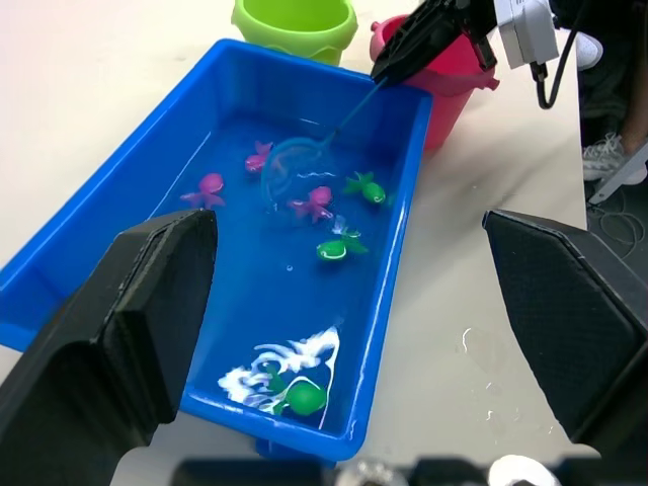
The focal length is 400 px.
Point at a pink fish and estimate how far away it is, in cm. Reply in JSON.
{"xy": [313, 204], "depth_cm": 31.6}
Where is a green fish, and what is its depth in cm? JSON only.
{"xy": [342, 249], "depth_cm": 29.5}
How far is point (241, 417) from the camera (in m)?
0.178
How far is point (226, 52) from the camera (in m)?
0.327
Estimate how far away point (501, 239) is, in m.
0.093
